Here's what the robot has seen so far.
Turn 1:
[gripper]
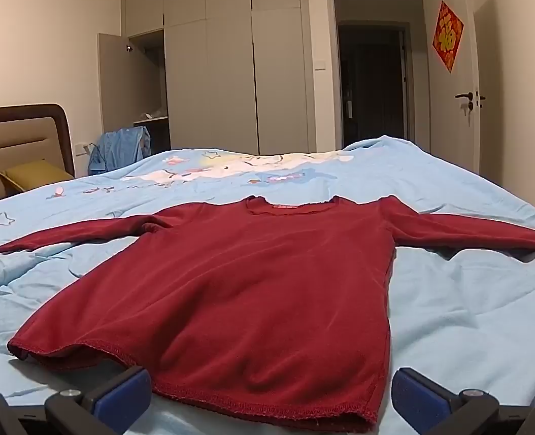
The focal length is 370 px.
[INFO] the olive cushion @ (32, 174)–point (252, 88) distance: 1.95 metres
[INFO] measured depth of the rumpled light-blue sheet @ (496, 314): 0.30 metres
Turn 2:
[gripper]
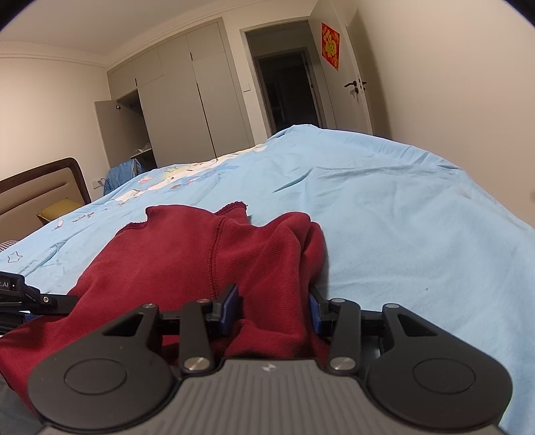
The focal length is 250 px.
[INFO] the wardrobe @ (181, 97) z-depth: 2.60 metres
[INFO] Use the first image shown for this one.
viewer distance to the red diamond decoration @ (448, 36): 2.32 metres
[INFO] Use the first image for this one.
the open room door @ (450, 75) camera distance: 2.38 metres
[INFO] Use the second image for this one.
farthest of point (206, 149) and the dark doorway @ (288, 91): The dark doorway @ (288, 91)
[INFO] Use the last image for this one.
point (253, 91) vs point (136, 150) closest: Point (253, 91)
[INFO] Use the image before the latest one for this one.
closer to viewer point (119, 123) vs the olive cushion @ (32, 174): The olive cushion @ (32, 174)
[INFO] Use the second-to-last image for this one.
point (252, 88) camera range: 3.12 metres
